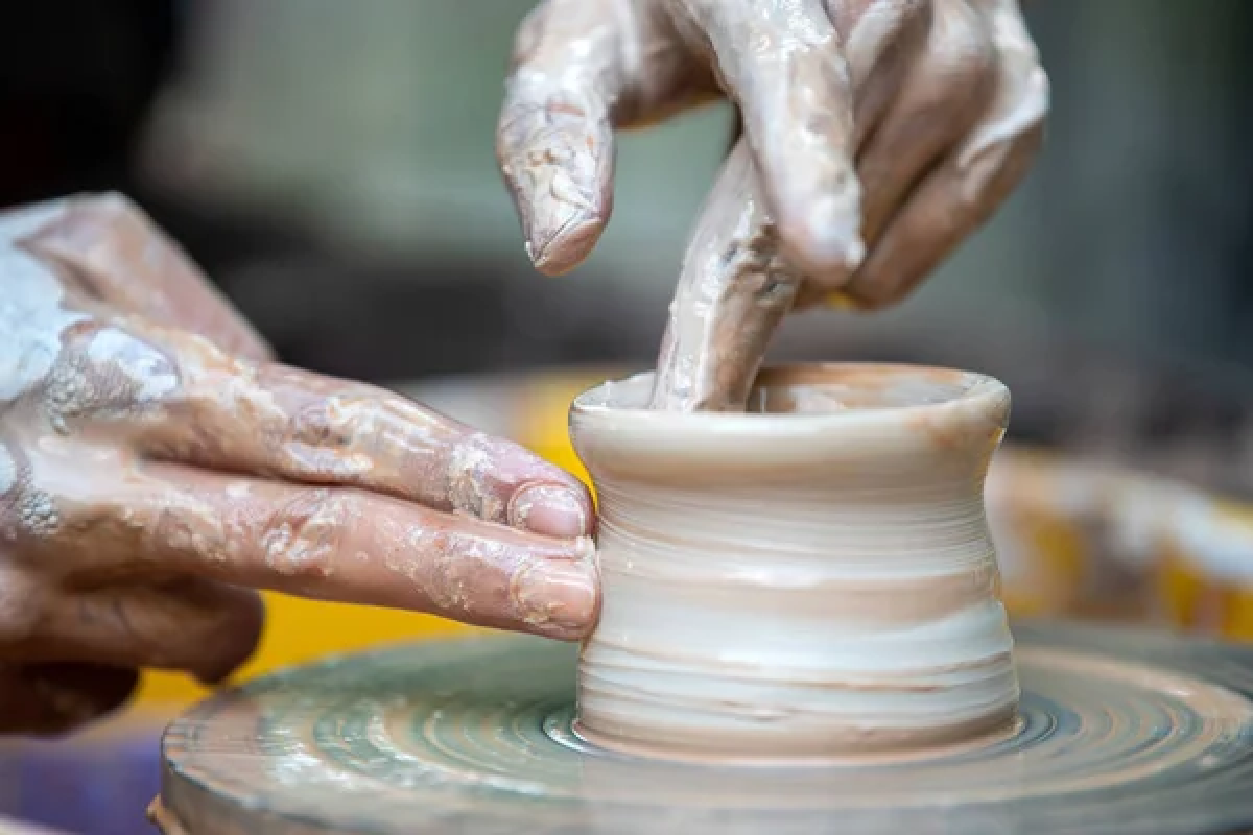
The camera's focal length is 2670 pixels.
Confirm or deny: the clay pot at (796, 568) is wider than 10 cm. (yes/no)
No
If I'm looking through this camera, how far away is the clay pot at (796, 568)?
49.3 cm
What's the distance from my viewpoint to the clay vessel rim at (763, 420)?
48.5 cm
